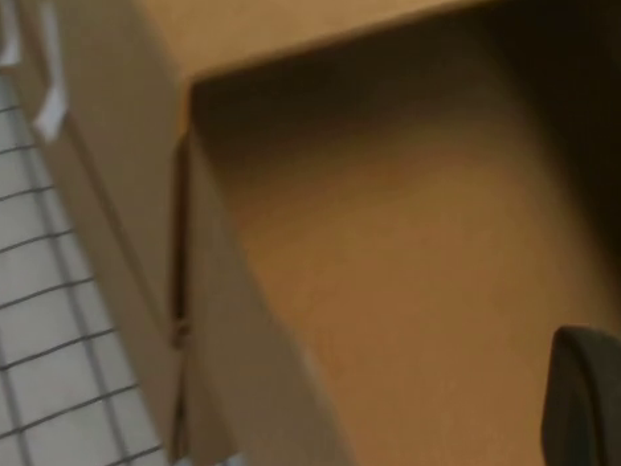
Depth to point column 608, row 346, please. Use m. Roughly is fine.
Looking through the camera, point column 608, row 346 is about 0.11 metres away.
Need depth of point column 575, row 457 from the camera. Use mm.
The camera is separated from point column 575, row 457 by 103 millimetres.
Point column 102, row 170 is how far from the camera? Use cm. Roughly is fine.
Relative to the camera, point column 102, row 170 sits at a depth of 36 centimetres.
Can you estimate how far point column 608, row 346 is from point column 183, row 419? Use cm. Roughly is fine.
The distance from point column 183, row 419 to point column 608, row 346 is 31 centimetres.
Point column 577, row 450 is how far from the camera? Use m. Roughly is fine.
The z-distance from the camera to point column 577, row 450 is 0.10 metres.
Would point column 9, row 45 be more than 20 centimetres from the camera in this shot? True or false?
True
